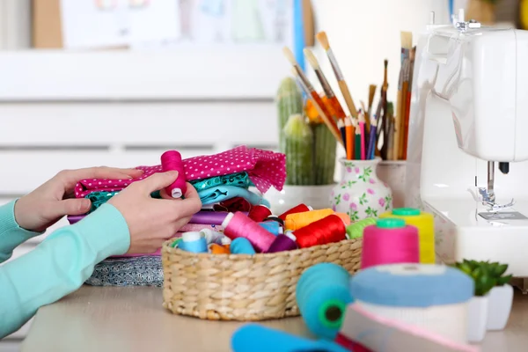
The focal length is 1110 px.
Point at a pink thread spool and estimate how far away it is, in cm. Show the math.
Position in the image: (390, 244)
Edge pixels: (363, 248), (418, 238)
Apparent size = sqrt((418 - 363)^2 + (248 - 238)^2) = 56 px
True size ≈ 6.2 cm
Depth = focal length * true size / apparent size = 1110 * 6.2 / 56 = 122.9 cm
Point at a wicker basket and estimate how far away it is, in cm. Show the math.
Position in the image: (245, 281)
Edge pixels: (164, 293), (359, 263)
Apparent size = sqrt((359 - 164)^2 + (293 - 263)^2) = 197 px
True size ≈ 24.3 cm
Depth = focal length * true size / apparent size = 1110 * 24.3 / 197 = 136.9 cm
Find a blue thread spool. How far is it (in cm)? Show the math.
Position in the image: (324, 298)
Edge pixels: (322, 337), (325, 263)
Apparent size = sqrt((325 - 322)^2 + (337 - 263)^2) = 74 px
True size ≈ 8.3 cm
Depth = focal length * true size / apparent size = 1110 * 8.3 / 74 = 124.5 cm
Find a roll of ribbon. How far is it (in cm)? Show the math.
Position in the image: (417, 296)
Edge pixels: (350, 281), (466, 307)
Apparent size = sqrt((466 - 350)^2 + (307 - 281)^2) = 119 px
True size ≈ 12.1 cm
Depth = focal length * true size / apparent size = 1110 * 12.1 / 119 = 112.9 cm
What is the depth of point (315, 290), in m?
1.247
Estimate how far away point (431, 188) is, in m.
1.713
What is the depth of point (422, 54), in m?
1.763
